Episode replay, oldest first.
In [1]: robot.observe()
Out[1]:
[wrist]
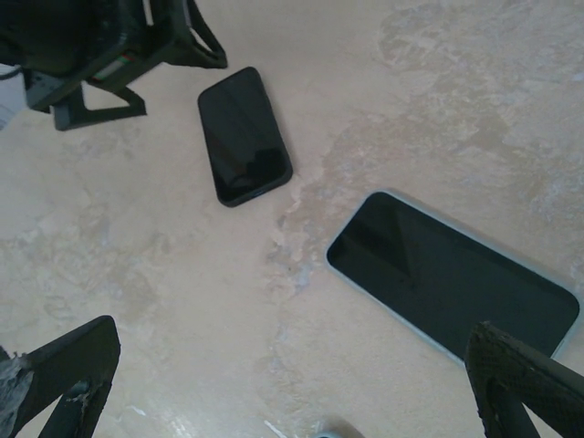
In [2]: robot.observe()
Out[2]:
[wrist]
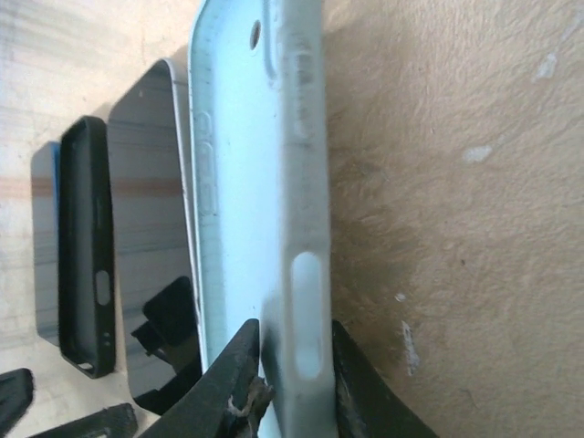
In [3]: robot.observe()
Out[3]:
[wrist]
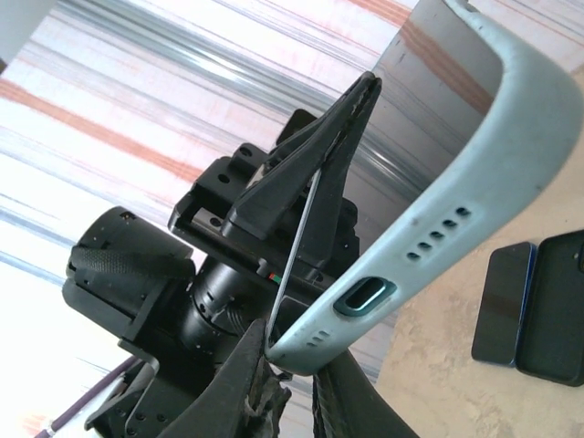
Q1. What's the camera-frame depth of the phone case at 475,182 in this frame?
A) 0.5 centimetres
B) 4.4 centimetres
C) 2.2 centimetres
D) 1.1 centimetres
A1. B) 4.4 centimetres

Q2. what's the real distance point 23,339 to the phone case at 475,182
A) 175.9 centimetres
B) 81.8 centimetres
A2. B) 81.8 centimetres

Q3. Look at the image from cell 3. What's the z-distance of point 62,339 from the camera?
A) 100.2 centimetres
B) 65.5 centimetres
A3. B) 65.5 centimetres

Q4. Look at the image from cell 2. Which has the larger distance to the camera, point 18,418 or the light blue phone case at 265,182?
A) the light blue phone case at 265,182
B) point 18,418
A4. B) point 18,418

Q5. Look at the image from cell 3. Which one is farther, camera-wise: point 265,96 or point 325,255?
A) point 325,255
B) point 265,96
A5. B) point 265,96

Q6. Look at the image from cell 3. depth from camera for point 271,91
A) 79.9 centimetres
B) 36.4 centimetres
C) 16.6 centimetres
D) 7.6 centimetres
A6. A) 79.9 centimetres

